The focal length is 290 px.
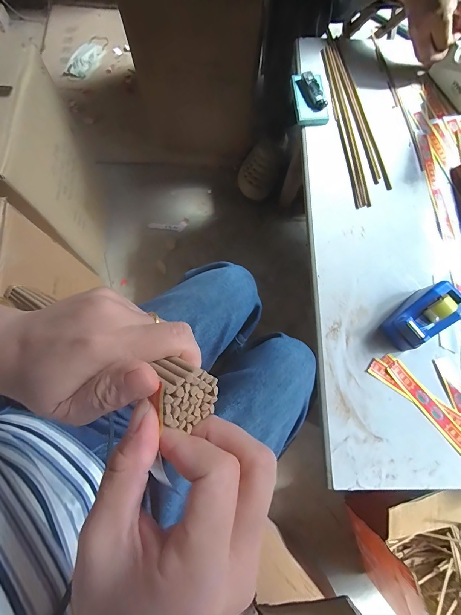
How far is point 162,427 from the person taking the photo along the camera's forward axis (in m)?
0.133

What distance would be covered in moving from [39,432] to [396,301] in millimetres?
506

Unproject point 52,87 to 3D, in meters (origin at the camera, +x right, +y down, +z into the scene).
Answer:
(-0.378, -0.466, 0.612)

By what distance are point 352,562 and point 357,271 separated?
74.9 centimetres

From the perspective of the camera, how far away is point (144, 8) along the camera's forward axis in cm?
65.3

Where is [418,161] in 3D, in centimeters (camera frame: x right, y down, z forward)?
(32.9, -25.6, 50.6)

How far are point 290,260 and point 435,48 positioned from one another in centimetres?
50.4

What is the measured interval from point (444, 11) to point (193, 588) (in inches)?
29.71

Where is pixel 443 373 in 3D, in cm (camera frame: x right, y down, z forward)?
(30.5, 9.4, 41.4)

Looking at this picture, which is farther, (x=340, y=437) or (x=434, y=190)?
(x=434, y=190)

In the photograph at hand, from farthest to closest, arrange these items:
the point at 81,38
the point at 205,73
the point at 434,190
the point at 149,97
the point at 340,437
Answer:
the point at 81,38, the point at 149,97, the point at 205,73, the point at 434,190, the point at 340,437

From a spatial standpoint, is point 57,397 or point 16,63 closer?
point 57,397

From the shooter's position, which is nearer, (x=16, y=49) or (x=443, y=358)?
(x=443, y=358)

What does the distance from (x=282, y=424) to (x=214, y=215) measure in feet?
2.439

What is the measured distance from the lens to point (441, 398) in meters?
0.404

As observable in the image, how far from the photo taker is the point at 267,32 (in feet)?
2.177

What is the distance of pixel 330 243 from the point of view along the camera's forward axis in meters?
0.465

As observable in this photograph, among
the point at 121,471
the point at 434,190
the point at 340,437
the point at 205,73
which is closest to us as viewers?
the point at 121,471

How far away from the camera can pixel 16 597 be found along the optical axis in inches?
6.77

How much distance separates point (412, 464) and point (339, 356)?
16.4 cm

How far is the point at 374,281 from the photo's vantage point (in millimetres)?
448

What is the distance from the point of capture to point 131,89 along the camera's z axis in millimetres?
987

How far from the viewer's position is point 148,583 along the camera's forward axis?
4.14 inches
